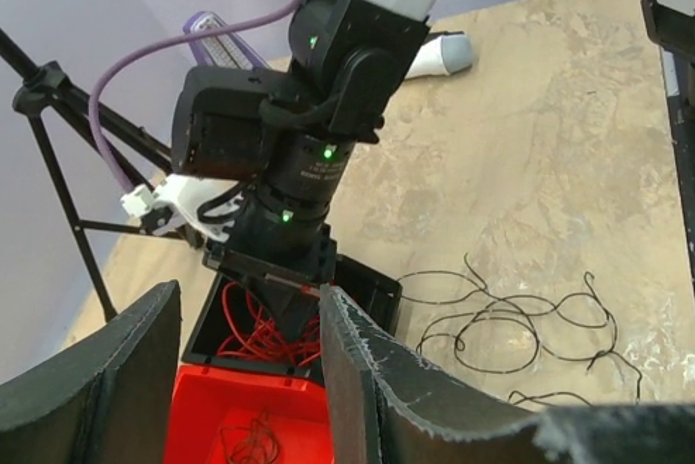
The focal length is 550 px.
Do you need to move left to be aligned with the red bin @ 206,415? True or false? true
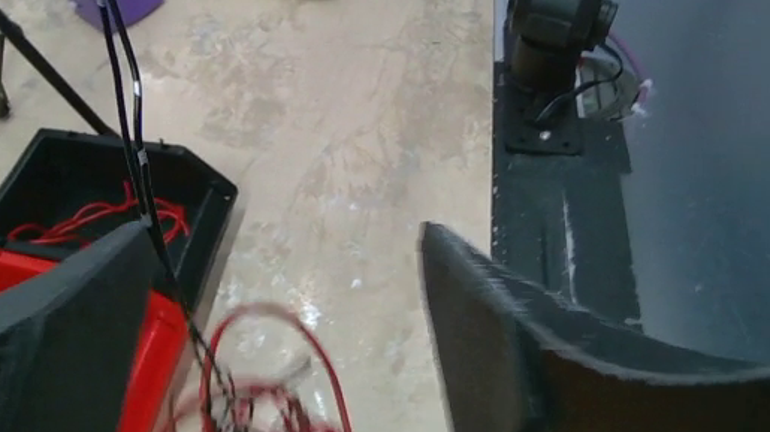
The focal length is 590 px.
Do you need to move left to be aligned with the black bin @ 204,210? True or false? true
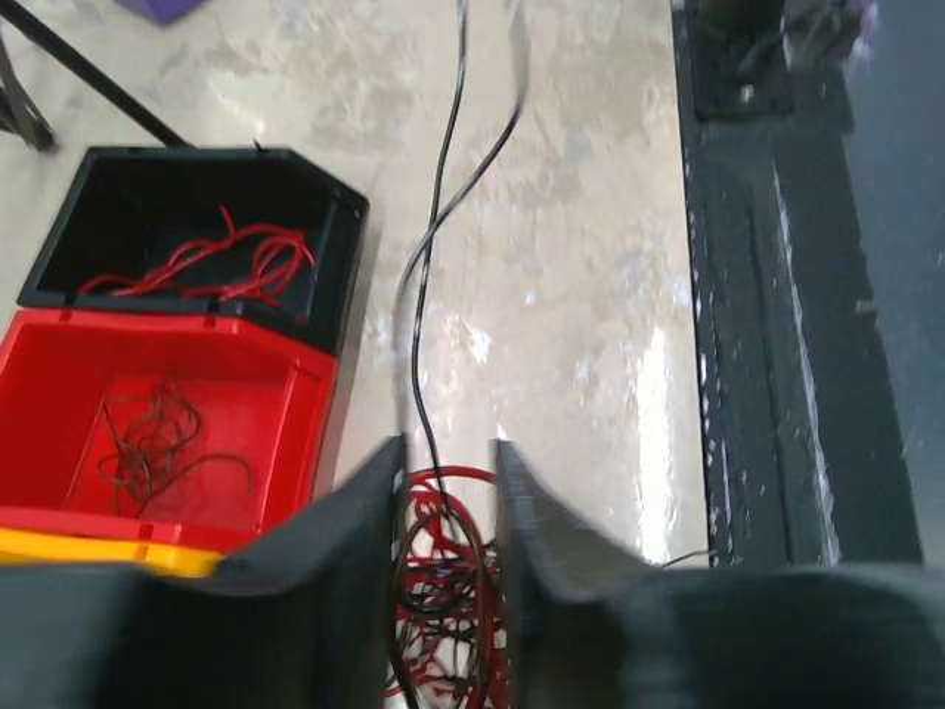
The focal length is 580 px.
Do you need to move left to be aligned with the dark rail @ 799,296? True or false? false
